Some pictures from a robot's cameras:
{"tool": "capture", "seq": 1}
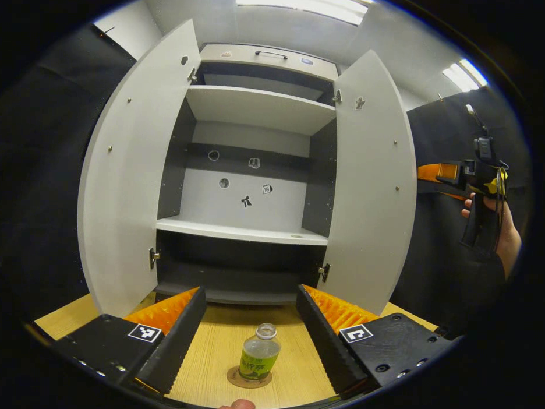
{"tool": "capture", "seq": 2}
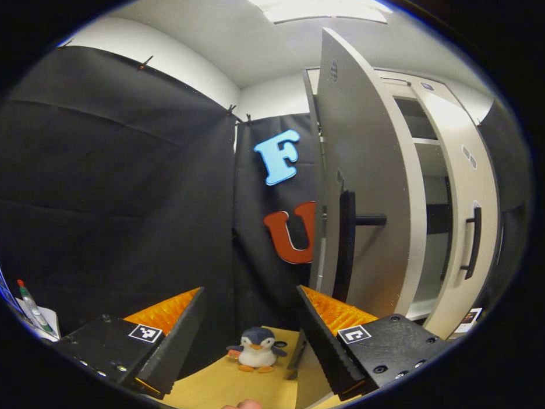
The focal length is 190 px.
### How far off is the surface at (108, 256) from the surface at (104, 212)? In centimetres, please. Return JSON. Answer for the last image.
{"estimate_cm": 16.0}

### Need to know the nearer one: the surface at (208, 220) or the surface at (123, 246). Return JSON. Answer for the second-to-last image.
{"estimate": "surface at (123, 246)"}

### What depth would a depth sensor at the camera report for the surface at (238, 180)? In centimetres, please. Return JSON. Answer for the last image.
{"estimate_cm": 108.2}

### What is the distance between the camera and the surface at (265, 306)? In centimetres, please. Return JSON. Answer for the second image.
{"estimate_cm": 95.0}

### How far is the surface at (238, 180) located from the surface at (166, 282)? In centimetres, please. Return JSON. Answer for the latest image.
{"estimate_cm": 73.6}

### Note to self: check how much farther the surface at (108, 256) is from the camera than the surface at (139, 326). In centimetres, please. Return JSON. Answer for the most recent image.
{"estimate_cm": 34.4}

